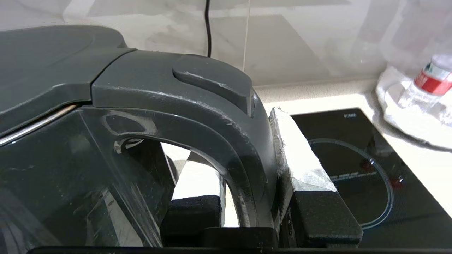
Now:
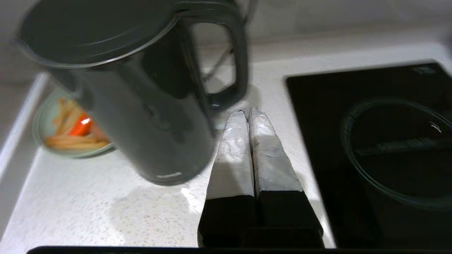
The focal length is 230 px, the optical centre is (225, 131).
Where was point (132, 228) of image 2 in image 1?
out of view
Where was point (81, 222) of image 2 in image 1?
out of view
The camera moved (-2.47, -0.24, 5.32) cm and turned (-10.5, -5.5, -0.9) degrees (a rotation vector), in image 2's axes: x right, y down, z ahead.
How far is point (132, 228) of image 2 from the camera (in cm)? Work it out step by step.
Same point in image 1: out of view, so can't triangulate
Depth ~ 32.0 cm
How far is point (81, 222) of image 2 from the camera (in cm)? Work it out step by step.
Same point in image 1: out of view, so can't triangulate
Depth ~ 32.7 cm
